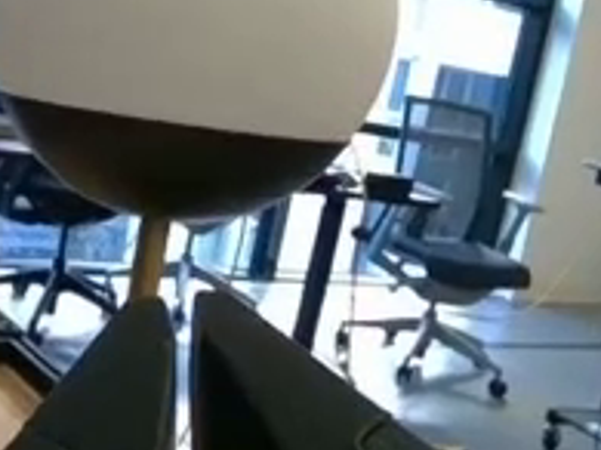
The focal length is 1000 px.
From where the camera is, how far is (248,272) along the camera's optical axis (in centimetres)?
427.2

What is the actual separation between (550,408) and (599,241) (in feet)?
5.37

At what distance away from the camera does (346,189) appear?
11.108ft

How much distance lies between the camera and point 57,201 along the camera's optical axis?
11.330 ft

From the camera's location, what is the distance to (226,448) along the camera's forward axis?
0.08m

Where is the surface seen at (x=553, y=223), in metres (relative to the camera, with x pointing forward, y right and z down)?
(5.283, 1.193, -0.017)

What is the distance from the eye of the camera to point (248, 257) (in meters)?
4.26

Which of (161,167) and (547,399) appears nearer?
(161,167)

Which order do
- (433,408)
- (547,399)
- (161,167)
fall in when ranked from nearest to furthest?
(161,167), (433,408), (547,399)

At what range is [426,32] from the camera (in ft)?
15.92

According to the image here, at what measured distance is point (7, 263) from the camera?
3.56 m

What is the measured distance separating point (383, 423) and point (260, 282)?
13.713ft

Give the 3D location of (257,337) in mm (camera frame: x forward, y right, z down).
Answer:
(93, -4, 10)

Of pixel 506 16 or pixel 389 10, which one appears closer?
pixel 389 10

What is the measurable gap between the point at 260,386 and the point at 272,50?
37.2 cm

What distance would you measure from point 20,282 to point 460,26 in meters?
2.54

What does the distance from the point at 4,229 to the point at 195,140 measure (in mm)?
3259

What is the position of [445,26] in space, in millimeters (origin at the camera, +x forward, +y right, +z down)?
(4896, 653, -935)

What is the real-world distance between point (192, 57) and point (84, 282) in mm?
3193

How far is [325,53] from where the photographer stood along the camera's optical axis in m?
0.46

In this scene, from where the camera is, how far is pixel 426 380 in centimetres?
420.6

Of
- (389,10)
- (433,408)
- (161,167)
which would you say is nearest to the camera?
(161,167)
